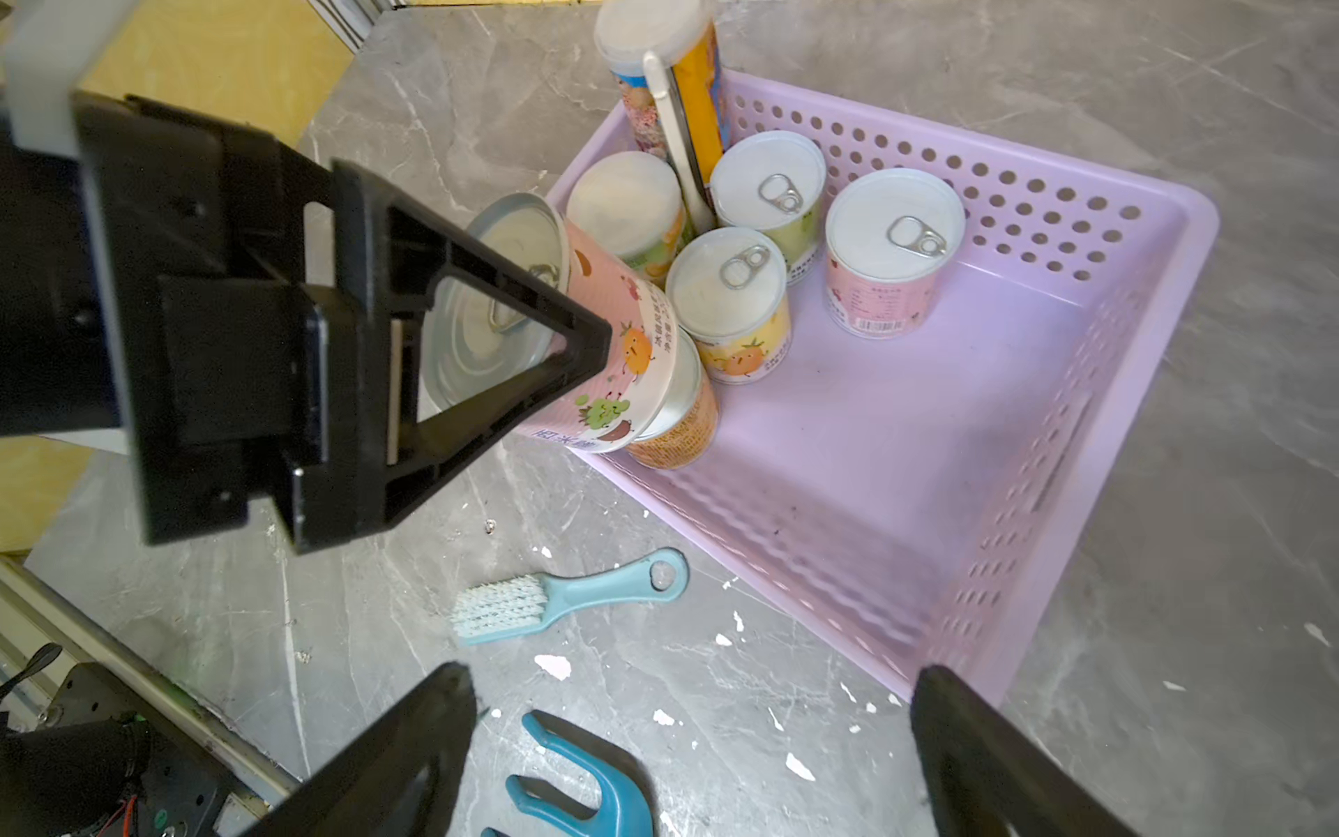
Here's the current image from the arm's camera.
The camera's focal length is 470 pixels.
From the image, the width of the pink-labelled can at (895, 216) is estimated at 69 millimeters.
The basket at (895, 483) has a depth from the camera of 287 millimeters.
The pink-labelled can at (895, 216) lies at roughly 279 millimeters from the camera.
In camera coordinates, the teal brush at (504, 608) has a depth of 307 millimeters.
